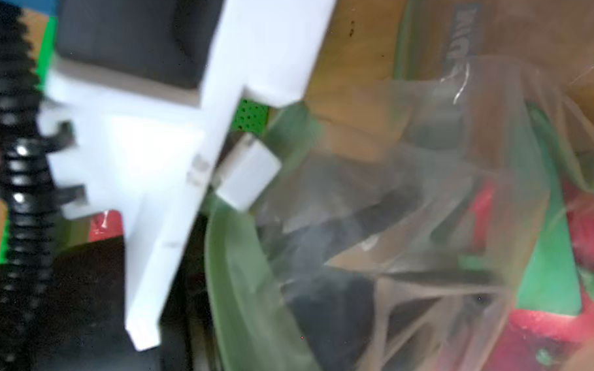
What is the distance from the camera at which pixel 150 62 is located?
3.07 inches

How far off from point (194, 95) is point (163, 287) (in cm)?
4.2

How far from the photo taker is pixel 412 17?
36.5cm

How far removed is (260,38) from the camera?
7.9cm

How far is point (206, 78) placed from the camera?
3.17 inches

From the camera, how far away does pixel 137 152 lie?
9.1 centimetres

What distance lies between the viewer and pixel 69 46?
0.244 feet

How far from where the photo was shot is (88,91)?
75 mm

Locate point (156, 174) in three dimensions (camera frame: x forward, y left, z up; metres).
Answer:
(0.092, 0.029, 0.002)

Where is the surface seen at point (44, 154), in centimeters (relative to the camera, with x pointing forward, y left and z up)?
(9.2, 5.1, 0.6)

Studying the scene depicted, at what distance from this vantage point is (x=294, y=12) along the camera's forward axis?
7.9 centimetres

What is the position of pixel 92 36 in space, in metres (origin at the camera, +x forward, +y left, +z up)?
(0.074, 0.034, 0.023)

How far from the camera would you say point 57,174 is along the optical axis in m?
0.093
